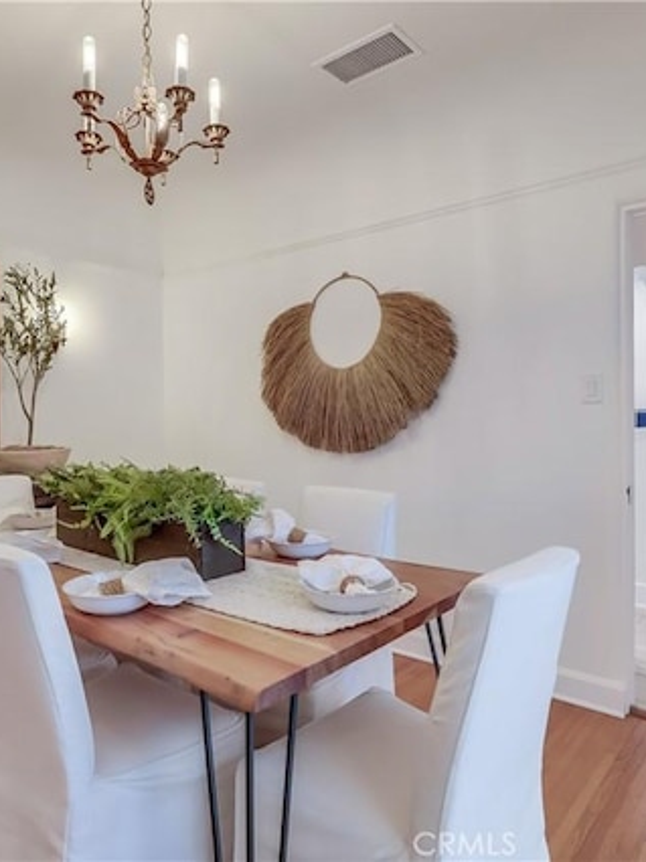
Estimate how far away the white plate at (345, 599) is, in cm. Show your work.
Opposite edges: (300, 584), (401, 590)
Real size ≈ 23.6 cm
Size in the image = √((401 - 300)² + (590 - 584)²) = 101 px
Focal length ≈ 640 px
Distance = focal length × real size / size in the image = 640 × 23.6 / 101 = 149.5 cm
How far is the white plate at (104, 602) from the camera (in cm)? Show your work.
Opposite edges: (67, 603), (146, 599)
Real size ≈ 18.6 cm
Size in the image = √((146 - 67)² + (603 - 599)²) = 79 px
Distance = focal length × real size / size in the image = 640 × 18.6 / 79 = 150.7 cm
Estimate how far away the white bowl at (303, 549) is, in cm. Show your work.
Opposite edges: (271, 550), (331, 544)
Real size ≈ 19.5 cm
Size in the image = √((331 - 271)² + (550 - 544)²) = 60 px
Distance = focal length × real size / size in the image = 640 × 19.5 / 60 = 208.0 cm
